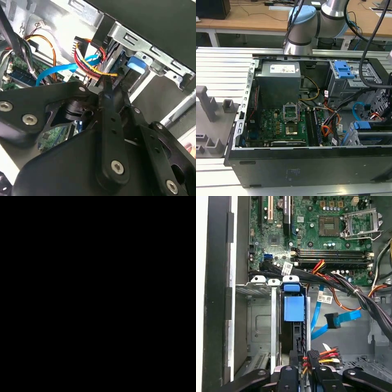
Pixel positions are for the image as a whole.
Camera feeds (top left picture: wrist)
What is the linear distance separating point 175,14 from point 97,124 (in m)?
0.093

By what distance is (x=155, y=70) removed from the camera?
0.513 feet

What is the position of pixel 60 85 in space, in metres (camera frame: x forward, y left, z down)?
(0.104, 0.024, -0.008)

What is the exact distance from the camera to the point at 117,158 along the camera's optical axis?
66mm

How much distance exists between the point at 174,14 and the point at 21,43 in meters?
0.183

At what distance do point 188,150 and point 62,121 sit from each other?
397mm

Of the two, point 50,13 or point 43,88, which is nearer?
point 43,88

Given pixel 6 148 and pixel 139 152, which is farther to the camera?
pixel 139 152

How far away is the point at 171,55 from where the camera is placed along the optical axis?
0.411ft

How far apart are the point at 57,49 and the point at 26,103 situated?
0.830ft

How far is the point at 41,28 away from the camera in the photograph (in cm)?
28.5

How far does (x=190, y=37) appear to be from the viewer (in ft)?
0.384

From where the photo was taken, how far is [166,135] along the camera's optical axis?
111 millimetres

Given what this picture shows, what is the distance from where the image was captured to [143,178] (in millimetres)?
72

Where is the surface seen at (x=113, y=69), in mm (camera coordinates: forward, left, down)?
(161, -15, -29)

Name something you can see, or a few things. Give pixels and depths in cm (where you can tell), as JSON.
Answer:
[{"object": "disk", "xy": [136, 63], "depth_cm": 14.2}, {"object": "red-yellow wire", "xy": [90, 67]}, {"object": "blue wire", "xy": [52, 71]}]

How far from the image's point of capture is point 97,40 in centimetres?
12.8

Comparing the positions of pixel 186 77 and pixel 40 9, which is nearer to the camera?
pixel 186 77
